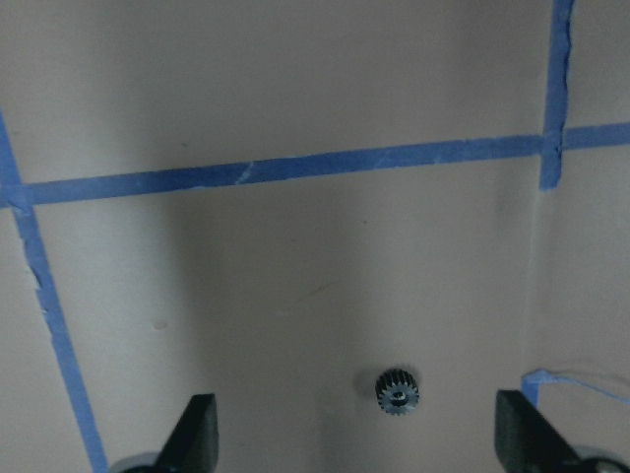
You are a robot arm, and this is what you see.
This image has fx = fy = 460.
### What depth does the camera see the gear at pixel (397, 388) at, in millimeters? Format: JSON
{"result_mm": 233}

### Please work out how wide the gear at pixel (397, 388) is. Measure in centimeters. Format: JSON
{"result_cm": 2.1}

